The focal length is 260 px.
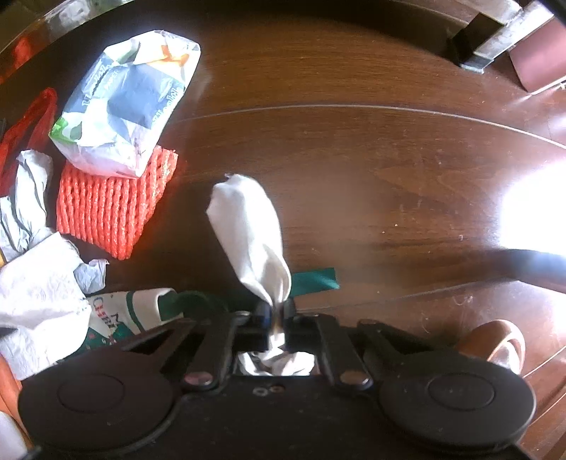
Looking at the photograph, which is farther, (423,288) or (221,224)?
(423,288)

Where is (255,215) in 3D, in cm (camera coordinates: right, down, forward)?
(-1.2, -1.3, 13.4)

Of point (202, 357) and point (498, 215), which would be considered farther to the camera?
point (498, 215)

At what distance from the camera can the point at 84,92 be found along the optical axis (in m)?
0.111

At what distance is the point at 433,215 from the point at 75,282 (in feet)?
0.888

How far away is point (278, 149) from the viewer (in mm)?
167

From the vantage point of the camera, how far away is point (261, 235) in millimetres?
133

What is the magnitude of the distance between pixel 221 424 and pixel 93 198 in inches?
6.73

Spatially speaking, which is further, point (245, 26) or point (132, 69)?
point (245, 26)

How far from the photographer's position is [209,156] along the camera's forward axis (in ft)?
0.548

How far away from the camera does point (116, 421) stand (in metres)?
0.036

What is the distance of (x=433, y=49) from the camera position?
6.40 inches

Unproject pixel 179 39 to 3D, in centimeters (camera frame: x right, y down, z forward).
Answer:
(-6.9, -14.0, 13.4)

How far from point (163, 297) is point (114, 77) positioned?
0.145 metres

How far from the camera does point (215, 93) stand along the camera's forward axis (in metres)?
0.164

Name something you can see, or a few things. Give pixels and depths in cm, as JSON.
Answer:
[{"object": "twisted white napkin", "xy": [247, 233], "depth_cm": 13.2}, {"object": "dark wood floor", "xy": [354, 159], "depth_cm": 16.8}]

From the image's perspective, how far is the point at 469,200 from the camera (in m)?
0.172

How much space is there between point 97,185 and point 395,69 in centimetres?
24.2
